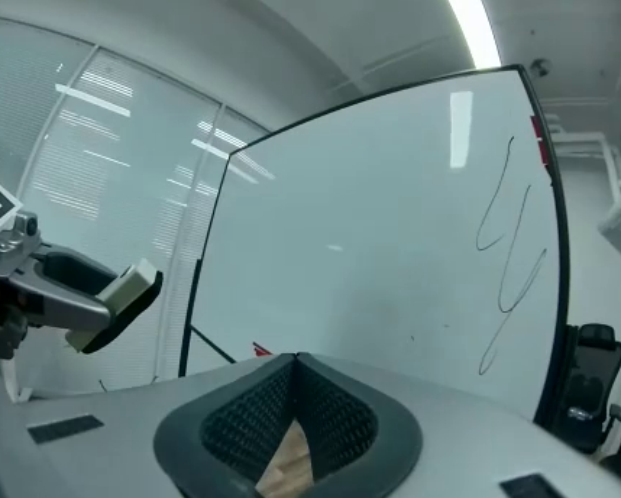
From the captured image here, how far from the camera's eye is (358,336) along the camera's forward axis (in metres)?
0.467

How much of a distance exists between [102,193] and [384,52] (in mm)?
2707

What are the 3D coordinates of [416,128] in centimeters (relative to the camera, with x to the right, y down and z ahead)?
(26.5, -30.0, 47.4)

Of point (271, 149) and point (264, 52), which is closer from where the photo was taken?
point (271, 149)

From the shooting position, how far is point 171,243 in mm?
1407

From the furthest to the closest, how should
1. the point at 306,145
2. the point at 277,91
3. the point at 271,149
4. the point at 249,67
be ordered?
1. the point at 277,91
2. the point at 249,67
3. the point at 271,149
4. the point at 306,145

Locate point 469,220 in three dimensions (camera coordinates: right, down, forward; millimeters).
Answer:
(310, -53, 372)

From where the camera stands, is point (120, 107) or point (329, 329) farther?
point (120, 107)

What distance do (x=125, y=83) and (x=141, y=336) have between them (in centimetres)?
182.1

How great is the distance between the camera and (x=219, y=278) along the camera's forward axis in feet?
2.885

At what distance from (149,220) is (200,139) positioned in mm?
713

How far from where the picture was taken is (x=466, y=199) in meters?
0.381

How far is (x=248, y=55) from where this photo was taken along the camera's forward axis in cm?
159.4

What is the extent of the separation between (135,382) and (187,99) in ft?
7.237

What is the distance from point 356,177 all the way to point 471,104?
0.339m

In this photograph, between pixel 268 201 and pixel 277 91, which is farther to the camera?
pixel 277 91

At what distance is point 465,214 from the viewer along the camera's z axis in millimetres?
379

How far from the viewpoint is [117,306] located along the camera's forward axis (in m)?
0.153

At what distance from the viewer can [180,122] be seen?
1.322 m

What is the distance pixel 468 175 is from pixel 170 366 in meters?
2.081

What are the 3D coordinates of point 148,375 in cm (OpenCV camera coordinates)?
(-123.4, 98.3, 130.6)

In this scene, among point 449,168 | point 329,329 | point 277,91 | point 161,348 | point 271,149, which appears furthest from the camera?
point 277,91

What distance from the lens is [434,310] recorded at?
381 millimetres
